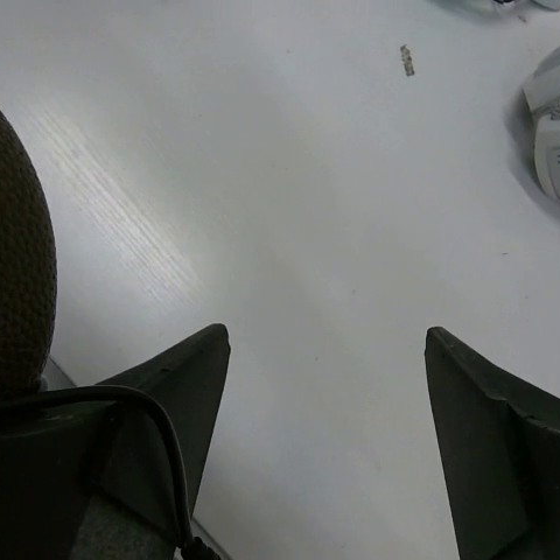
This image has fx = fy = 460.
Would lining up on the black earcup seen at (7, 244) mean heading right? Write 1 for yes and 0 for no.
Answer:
0
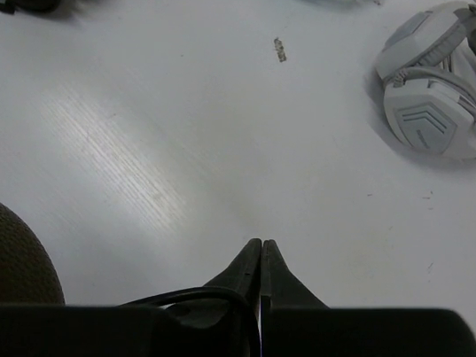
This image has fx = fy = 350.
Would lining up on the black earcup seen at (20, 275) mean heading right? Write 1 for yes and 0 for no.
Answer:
0
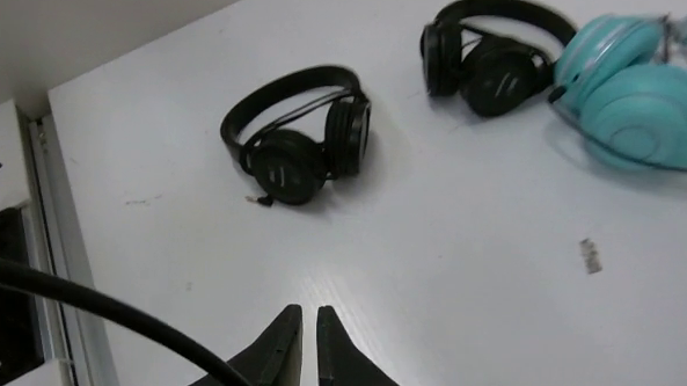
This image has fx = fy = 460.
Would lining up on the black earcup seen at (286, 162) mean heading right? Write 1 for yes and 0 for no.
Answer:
0
